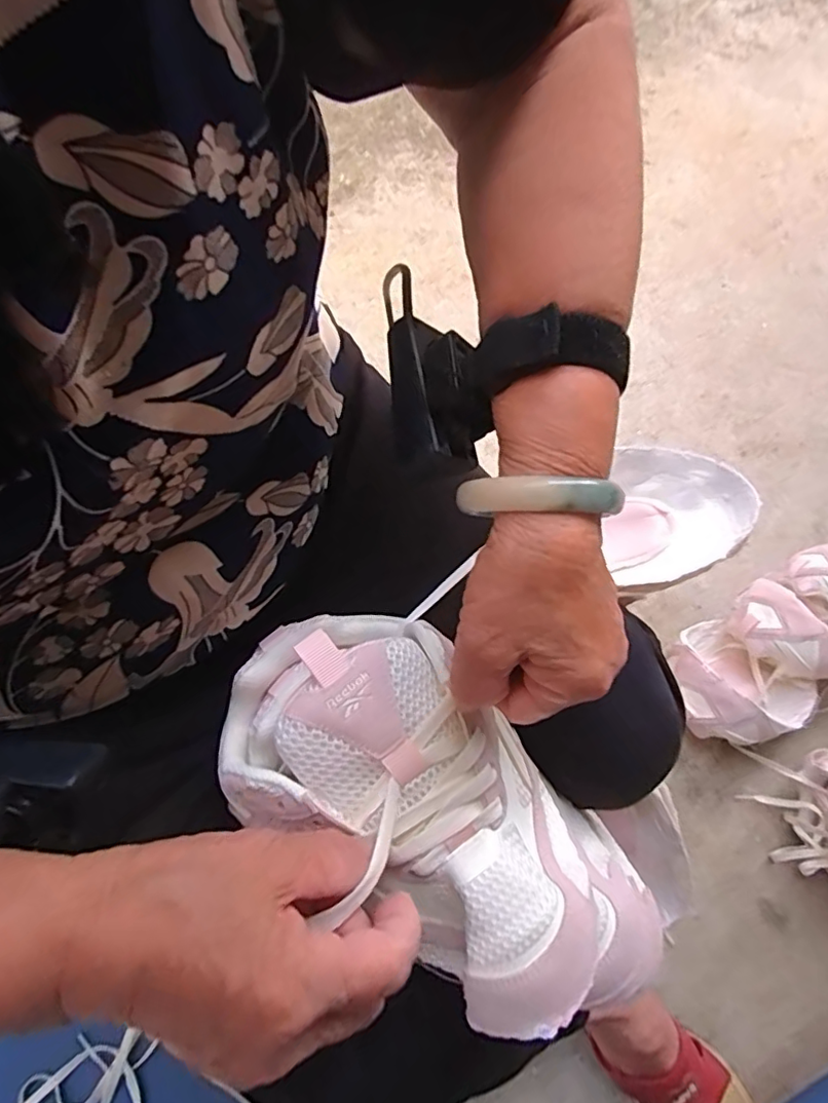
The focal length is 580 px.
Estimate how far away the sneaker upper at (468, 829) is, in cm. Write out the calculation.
Opposite edges: (271, 634), (590, 1012)
Actual span ≈ 24.0 cm
Span in pixels = √((590 - 271)² + (1012 - 634)²) = 495 px
Depth = focal length · actual span / span in pixels = 580 · 24.0 / 495 = 28.1 cm
